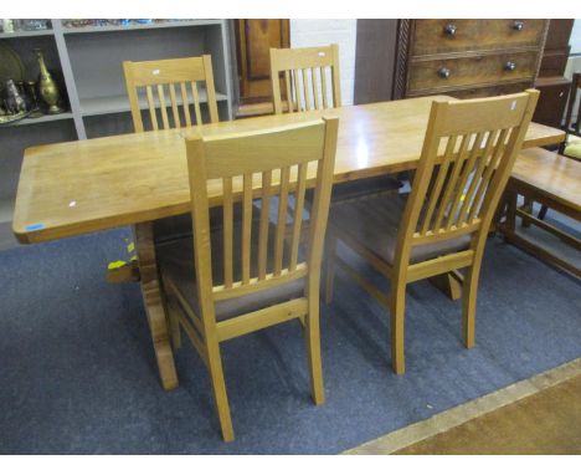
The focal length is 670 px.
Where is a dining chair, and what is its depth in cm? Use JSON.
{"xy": [250, 248], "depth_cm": 198.0}
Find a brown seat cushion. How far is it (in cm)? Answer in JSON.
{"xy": [230, 307], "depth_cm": 201.0}
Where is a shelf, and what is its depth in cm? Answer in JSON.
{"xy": [138, 26], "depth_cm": 314.3}
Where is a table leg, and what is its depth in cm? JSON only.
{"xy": [154, 305], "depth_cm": 225.4}
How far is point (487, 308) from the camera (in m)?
2.718
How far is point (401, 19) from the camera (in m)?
3.350
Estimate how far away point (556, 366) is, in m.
2.398
